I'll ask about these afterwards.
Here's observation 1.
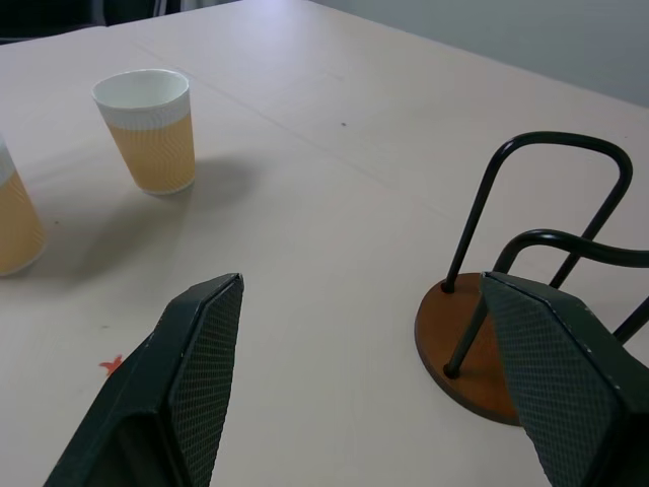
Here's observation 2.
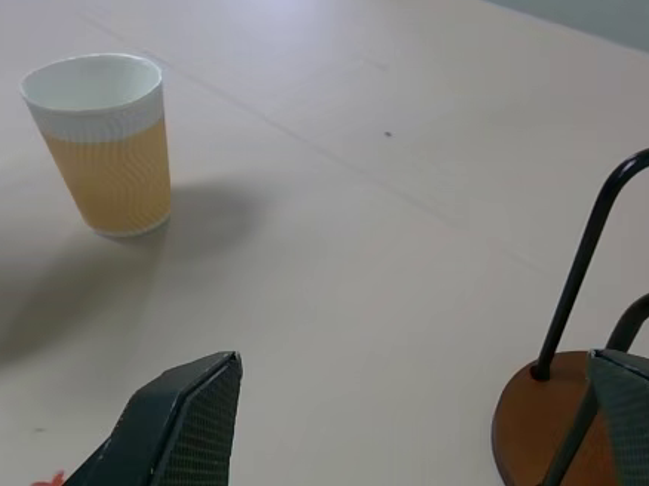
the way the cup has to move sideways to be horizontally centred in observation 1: right.
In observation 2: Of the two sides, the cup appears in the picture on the left.
